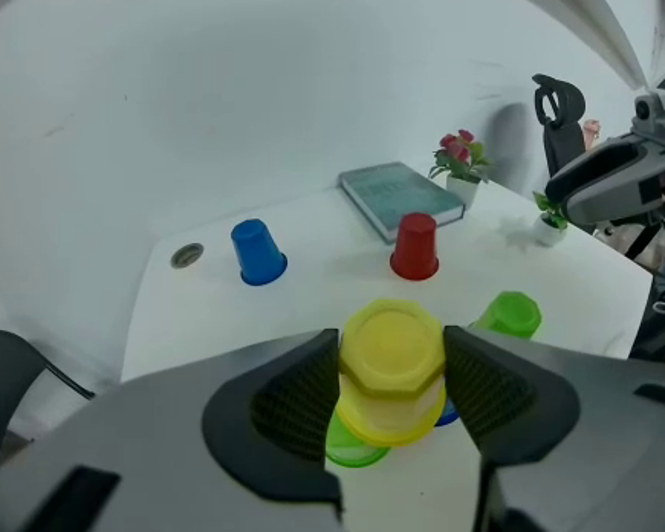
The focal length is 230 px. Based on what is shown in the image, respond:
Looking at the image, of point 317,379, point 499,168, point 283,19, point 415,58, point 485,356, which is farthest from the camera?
point 499,168

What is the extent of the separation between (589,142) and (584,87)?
344 millimetres

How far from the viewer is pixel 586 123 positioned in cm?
60.8

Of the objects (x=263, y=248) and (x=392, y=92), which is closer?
(x=263, y=248)

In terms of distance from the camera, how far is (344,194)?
0.507 m

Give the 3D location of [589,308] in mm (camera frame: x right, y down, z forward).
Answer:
(348, 82, 203)

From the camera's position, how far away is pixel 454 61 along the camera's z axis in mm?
387

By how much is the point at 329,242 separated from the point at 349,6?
18.09 inches

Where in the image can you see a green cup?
(352, 447)

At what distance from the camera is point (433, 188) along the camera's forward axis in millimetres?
417

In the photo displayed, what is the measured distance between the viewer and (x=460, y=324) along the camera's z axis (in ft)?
0.818

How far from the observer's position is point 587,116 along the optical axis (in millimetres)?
697

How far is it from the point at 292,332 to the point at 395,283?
5.79 inches

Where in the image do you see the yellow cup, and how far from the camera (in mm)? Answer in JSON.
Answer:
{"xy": [393, 366], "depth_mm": 92}

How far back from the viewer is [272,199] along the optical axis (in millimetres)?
512

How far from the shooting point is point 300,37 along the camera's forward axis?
0.304m

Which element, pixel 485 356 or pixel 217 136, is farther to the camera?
pixel 217 136

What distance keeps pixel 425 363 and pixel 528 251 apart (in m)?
0.356

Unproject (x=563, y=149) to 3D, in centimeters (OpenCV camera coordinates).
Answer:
(60.0, -29.2, 36.0)
